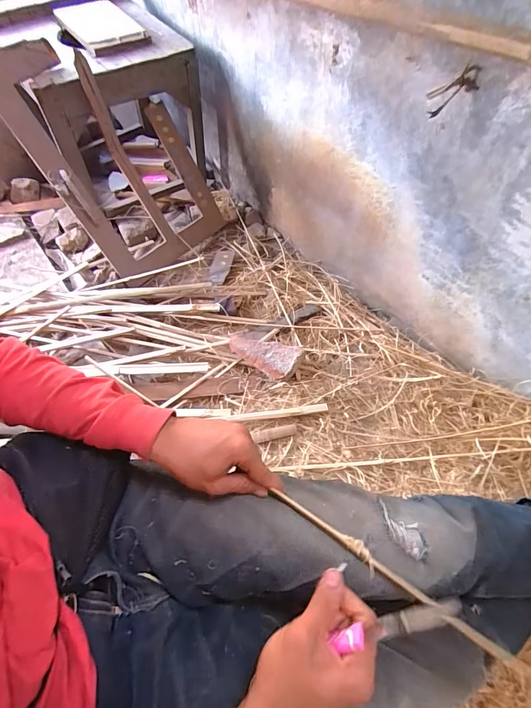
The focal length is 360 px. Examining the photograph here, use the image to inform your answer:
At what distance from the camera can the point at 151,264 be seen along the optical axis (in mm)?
1153

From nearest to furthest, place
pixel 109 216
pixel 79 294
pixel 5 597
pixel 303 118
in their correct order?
pixel 5 597 < pixel 303 118 < pixel 79 294 < pixel 109 216

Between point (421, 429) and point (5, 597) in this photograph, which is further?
point (421, 429)

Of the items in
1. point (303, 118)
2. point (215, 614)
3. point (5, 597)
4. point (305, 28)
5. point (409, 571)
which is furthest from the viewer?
point (303, 118)

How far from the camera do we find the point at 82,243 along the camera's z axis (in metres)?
1.173

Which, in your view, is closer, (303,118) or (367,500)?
(367,500)

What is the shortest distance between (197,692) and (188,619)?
2.67 inches

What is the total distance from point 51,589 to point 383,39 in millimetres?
897

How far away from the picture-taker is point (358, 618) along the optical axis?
0.320 meters

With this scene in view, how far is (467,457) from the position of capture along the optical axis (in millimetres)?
771

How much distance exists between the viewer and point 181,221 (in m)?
1.241

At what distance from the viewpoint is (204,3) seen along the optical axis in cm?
96.4

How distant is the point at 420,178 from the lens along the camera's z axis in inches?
28.02

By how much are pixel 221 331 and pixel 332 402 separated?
0.367 metres

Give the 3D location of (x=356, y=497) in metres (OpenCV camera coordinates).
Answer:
(0.105, 0.166, 0.419)

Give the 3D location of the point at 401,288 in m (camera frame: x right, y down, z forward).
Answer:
(0.344, -0.166, 0.920)

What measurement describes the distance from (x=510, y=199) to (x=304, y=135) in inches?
19.98

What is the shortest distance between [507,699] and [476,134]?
2.945 feet

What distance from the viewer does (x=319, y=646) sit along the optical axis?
0.304 m

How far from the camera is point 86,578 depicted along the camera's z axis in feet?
1.181

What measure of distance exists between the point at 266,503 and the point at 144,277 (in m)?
0.854

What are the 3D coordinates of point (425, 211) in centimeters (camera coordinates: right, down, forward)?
(32.6, -29.0, 73.8)

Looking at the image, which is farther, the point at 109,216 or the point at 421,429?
the point at 109,216
